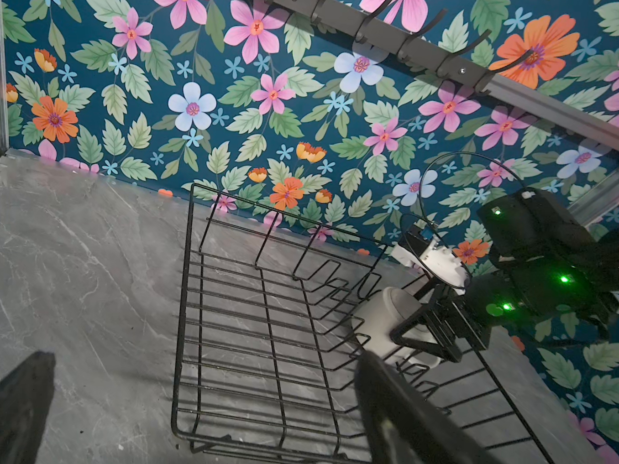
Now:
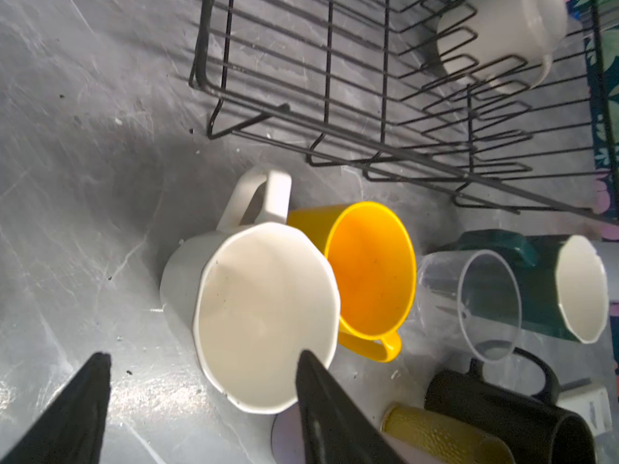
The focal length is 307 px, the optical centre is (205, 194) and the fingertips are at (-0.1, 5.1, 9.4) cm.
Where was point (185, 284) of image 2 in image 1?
out of view
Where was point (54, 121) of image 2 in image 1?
[73, 455]
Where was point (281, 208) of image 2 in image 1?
out of view
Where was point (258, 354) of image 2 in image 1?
out of view
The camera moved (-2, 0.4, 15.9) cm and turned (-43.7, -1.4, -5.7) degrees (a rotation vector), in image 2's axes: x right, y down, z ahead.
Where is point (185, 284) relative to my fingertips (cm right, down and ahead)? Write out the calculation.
Match in image 1: out of view, so can't triangulate
Depth by eye ≈ 16.3 cm
Right of the camera ≈ -1.1 cm
Down from the camera ≈ 4.5 cm
Offset = (right, down, depth) - fingertips = (-1.1, 4.5, 16.3) - (-0.1, 5.1, 9.4) = (-1.0, -0.6, 6.9) cm
Is that point where the fingertips would close? no
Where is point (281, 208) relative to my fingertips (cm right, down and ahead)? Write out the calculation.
Match in image 1: out of view, so can't triangulate
Depth by eye ≈ 16.9 cm
Right of the camera = (x - centre x) · depth / focal length = (281 - 205) · 16.9 / 307 = 4.2 cm
Down from the camera = (y - centre y) · depth / focal length = (208 - 194) · 16.9 / 307 = 0.8 cm
Offset = (right, down, depth) - fingertips = (4.2, 0.8, 16.9) - (-0.1, 5.1, 9.4) = (4.3, -4.3, 7.5) cm
Is that point where the fingertips would close? no
